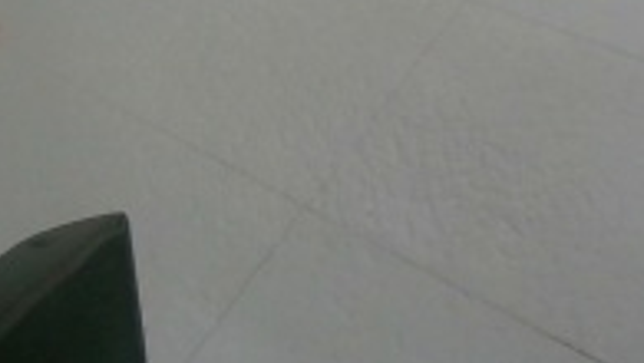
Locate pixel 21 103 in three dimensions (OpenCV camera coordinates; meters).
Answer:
(-0.102, -0.027, 0.265)

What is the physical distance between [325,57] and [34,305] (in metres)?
0.182

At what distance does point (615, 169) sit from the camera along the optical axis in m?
0.194

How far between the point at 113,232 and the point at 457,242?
0.126m

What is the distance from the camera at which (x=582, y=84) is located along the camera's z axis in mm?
212

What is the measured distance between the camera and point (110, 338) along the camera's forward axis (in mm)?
81

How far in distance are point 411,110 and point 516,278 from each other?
6.5 cm

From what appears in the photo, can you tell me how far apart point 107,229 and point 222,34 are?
0.602ft

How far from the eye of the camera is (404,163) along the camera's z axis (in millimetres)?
213

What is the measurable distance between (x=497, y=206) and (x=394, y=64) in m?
0.063

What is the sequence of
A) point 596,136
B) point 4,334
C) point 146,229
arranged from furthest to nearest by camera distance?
point 146,229 → point 596,136 → point 4,334

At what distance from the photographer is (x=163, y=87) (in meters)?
0.253

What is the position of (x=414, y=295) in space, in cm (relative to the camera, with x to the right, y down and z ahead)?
(2.5, 3.0, 19.0)

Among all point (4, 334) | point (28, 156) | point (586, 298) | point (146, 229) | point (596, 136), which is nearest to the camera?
point (4, 334)

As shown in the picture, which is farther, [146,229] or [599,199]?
[146,229]

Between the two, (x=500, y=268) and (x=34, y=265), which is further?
(x=500, y=268)

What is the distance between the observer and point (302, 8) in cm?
25.7

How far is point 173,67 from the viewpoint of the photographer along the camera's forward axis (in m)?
0.257

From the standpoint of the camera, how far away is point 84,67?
267 millimetres

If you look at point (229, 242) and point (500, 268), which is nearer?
point (500, 268)

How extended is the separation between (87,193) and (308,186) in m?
0.071

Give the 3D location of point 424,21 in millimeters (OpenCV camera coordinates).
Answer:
(35, -54, 241)

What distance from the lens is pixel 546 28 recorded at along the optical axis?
8.93 inches
